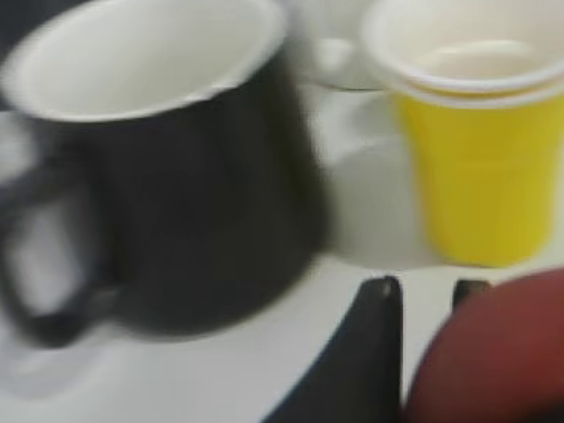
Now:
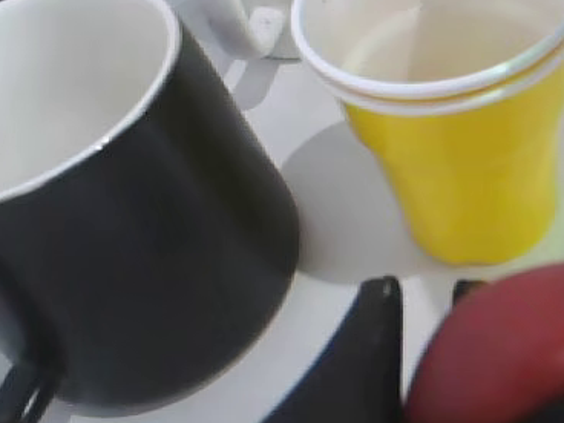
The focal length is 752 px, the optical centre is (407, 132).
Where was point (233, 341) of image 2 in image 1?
[265, 292]
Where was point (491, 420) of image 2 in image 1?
on the gripper
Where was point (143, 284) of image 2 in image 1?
[207, 217]
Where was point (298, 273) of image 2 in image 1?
[321, 254]
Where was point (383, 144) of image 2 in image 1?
[419, 135]
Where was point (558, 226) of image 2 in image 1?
[555, 246]
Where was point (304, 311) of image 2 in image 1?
[327, 283]
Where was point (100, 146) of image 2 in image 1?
[202, 92]
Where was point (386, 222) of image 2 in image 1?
[408, 225]
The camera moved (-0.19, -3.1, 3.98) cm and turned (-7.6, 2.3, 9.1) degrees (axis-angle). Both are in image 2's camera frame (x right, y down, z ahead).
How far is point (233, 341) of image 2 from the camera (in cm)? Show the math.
In image 1: (265, 292)
Lens distortion: small
With the camera's turn undone = (265, 292) rotated by (7.6, -2.3, -9.1) degrees = (256, 214)
Shift in y = 214 − 341 = -127 px
Pixels from centre = 214 − 132 = 82 px
Depth = (focal length × move down − pixels from centre × move ahead) ÷ shift = (752 × (-3.1) − 82 × 3.98) ÷ (-127) = (-2331.2 − 326.36) ÷ (-127) = -2657.56 ÷ (-127) = 20.9 cm
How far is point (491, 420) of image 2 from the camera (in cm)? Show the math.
In image 1: it moves with the camera, so can't triangulate
Depth ≈ 7.2 cm
